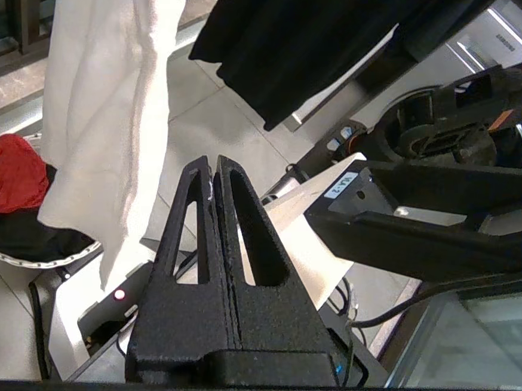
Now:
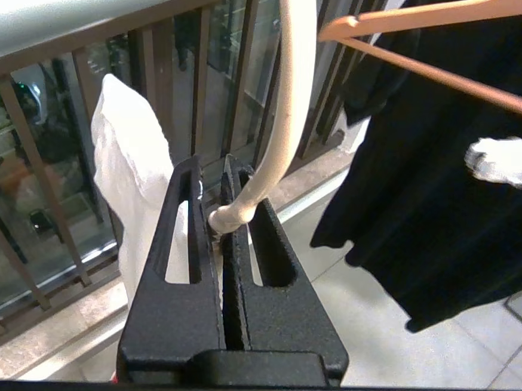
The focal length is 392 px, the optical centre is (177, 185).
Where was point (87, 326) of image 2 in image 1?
out of view
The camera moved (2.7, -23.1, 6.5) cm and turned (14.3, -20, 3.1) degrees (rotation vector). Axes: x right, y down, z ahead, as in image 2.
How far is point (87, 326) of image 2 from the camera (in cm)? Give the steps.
In image 1: out of view, so can't triangulate
Depth by eye ≈ 108.9 cm
